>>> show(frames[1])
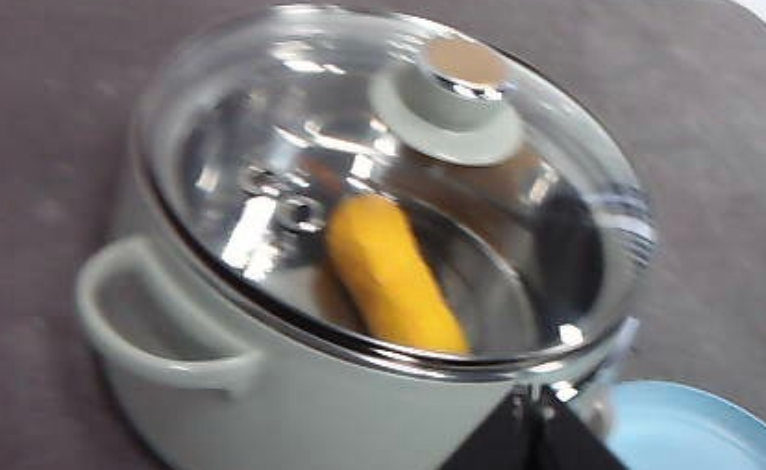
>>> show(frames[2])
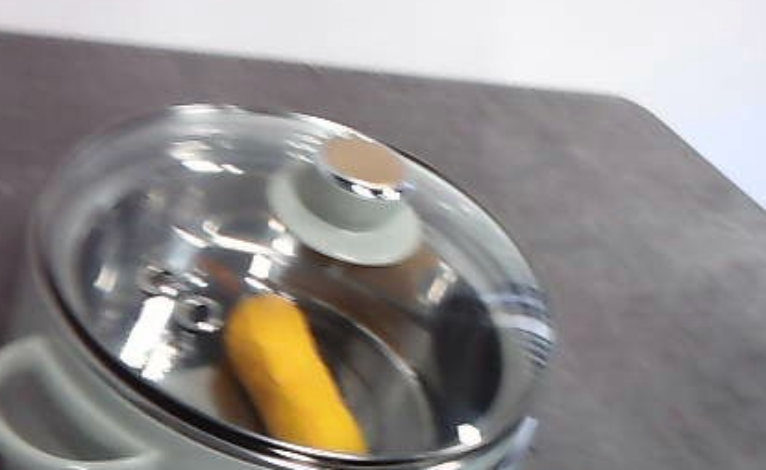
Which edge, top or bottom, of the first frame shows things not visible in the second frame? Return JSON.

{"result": "bottom"}

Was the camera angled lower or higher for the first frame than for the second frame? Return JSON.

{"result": "lower"}

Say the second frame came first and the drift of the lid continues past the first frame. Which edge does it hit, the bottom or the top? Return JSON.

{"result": "the top"}

